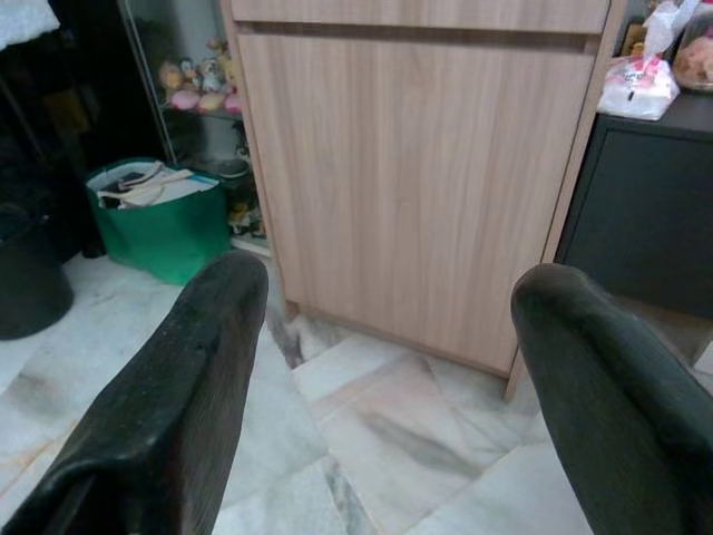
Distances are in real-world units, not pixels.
[request] Please compute the straight-line distance between pixel [47, 373] and pixel [213, 365]. A rough figure will do.
[reply] Roughly 1290 millimetres.
[request] Not the pixel distance, the real one: how far is pixel [508, 130] from pixel [548, 107]? A rough figure will do.
[reply] Roughly 62 millimetres.
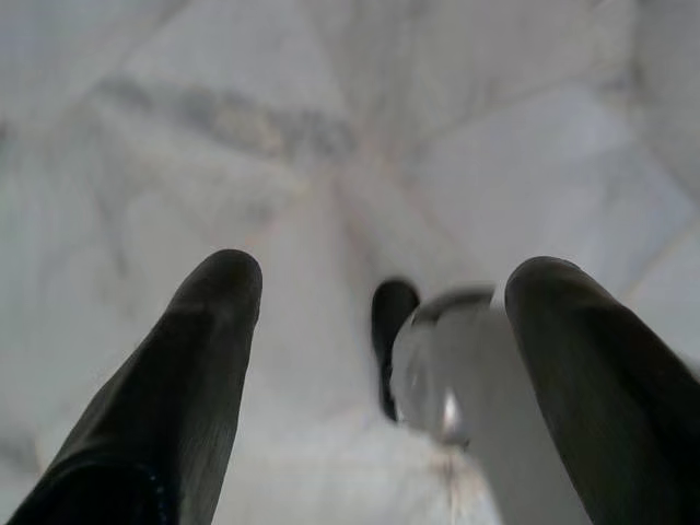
[request] Please compute the straight-line distance between pixel [129, 100] and pixel [302, 34]. A rough figure will do.
[reply] Roughly 269 millimetres.
[request] Not the pixel distance, the real one: how far is pixel [497, 108] from pixel [211, 177]? A rough figure will do.
[reply] Roughly 419 millimetres.
